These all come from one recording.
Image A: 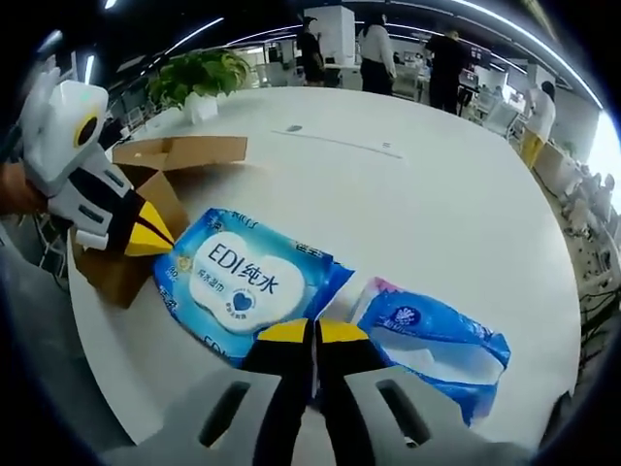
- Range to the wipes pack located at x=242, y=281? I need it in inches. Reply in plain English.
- 6.0 inches, roughly.
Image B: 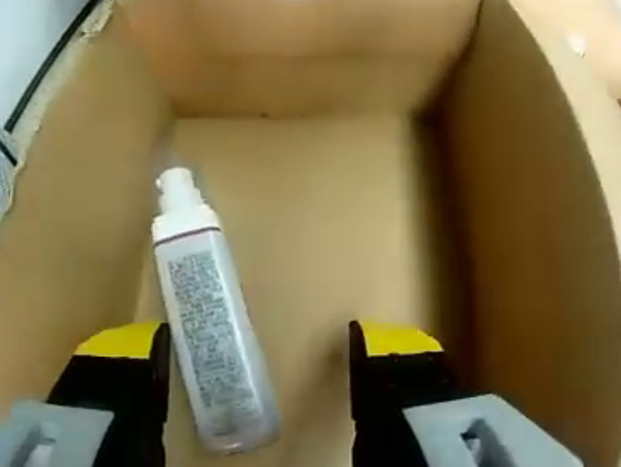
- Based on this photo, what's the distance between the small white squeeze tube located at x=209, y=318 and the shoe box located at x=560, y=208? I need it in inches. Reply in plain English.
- About 4.5 inches, straight-line.
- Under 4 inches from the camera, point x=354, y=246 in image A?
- no
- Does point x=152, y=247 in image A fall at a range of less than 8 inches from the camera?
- yes
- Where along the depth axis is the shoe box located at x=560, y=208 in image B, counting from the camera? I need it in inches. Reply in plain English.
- About 3.2 inches.
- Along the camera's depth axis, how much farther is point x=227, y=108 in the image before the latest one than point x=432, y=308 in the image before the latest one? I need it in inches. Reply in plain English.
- 23.1 inches more distance.
